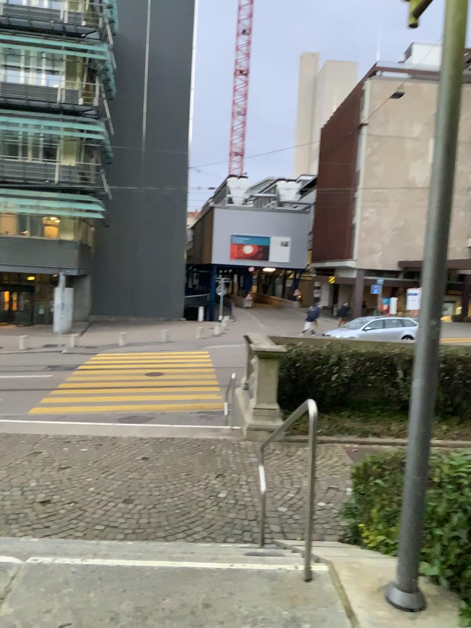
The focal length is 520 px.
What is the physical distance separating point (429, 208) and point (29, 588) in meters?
2.73

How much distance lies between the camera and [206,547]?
321 cm

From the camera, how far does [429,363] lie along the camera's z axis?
2.59 meters

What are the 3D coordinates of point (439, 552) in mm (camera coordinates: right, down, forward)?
(1179, 1411, 3008)

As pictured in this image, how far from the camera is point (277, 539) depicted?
4625 mm

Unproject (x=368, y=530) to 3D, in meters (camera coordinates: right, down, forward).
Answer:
(0.99, 1.65, 3.86)

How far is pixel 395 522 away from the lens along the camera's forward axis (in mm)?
3789

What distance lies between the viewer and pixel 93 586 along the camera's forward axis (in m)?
2.66

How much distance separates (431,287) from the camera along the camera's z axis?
2555mm

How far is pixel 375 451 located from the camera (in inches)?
178

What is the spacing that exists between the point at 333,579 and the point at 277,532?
1.94 m

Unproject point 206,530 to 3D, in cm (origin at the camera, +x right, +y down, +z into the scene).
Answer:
(-25, 192, 450)

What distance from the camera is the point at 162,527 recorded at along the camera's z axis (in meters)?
4.35

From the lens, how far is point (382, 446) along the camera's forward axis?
4.50 metres
